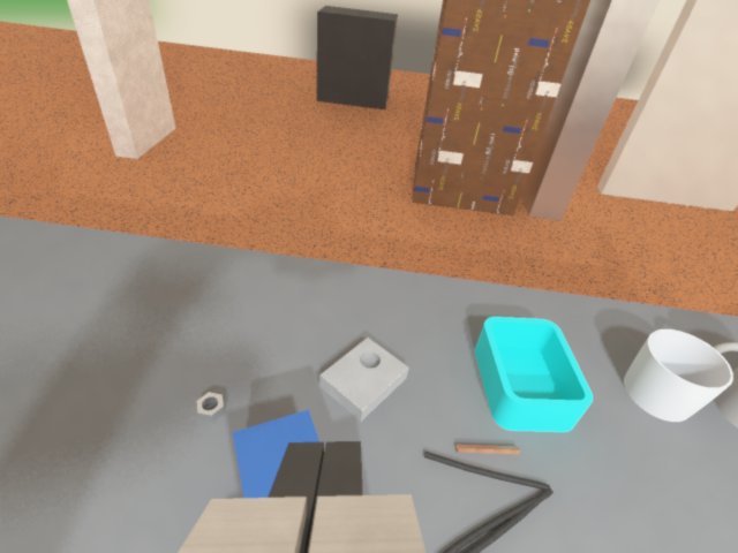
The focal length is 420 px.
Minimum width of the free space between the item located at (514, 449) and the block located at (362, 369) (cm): 9.1 cm
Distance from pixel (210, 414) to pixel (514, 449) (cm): 32.1 cm
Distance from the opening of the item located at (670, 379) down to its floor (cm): 6.8 cm
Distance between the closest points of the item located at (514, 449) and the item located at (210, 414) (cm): 24.9 cm
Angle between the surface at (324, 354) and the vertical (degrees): 90 degrees
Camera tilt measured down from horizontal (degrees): 40 degrees
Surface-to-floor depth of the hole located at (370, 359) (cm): 1.2 cm
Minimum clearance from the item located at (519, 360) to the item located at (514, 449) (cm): 2.1 cm
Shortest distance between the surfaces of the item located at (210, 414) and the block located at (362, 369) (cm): 10.6 cm
